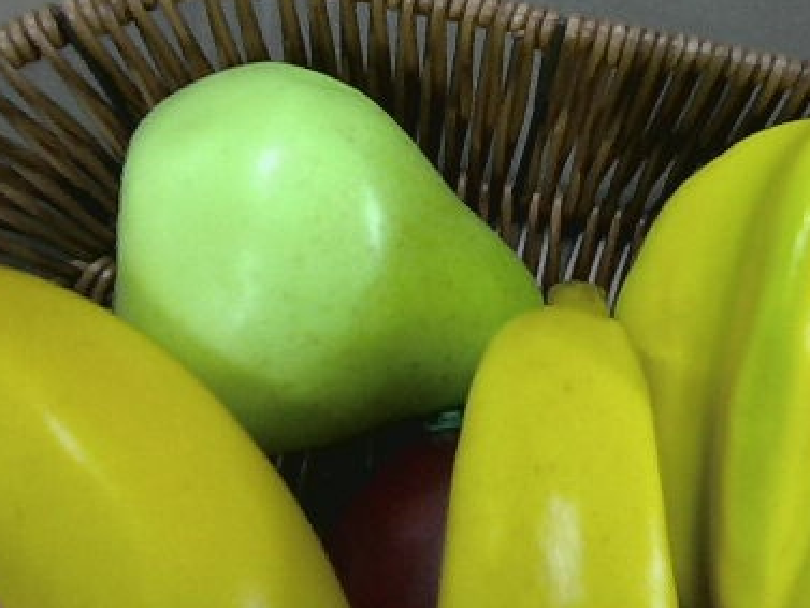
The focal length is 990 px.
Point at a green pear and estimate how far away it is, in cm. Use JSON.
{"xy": [301, 256], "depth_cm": 17.1}
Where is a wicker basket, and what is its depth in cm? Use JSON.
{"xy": [563, 123], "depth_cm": 21.8}
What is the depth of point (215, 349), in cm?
17.0
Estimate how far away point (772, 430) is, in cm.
17.2
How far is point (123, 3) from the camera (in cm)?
20.2
